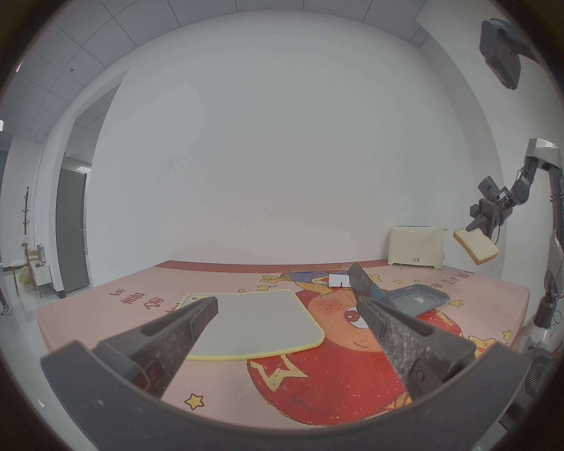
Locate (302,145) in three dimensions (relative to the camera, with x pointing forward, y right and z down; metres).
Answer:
(0.619, 0.078, -0.351)

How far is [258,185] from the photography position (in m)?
0.615

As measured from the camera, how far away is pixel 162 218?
0.598 m

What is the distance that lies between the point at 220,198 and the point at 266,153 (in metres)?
0.272

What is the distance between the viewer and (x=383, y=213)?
25.17 inches

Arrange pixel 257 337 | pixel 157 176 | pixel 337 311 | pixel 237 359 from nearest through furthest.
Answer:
pixel 237 359
pixel 257 337
pixel 337 311
pixel 157 176

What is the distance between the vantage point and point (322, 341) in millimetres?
187

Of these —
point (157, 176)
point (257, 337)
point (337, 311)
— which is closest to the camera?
point (257, 337)

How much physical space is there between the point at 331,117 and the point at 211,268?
2.761ft

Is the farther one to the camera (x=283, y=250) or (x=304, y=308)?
(x=283, y=250)

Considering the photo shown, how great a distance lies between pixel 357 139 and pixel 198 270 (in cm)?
88.1

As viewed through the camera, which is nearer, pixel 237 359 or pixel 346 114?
pixel 237 359

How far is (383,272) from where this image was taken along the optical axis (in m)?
0.476

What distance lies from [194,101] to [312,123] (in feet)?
2.008

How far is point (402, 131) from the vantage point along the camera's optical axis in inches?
24.58

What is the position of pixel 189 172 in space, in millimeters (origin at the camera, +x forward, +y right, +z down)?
(599, -429, -238)

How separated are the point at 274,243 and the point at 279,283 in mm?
216

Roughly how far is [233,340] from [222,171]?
2.002 ft

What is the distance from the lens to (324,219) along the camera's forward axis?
62.8cm

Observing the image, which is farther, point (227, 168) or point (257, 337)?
point (227, 168)

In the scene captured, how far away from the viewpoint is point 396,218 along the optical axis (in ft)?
2.106

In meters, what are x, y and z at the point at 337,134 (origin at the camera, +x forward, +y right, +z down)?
(0.623, 0.246, -0.420)

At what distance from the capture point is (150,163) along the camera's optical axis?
0.584 metres
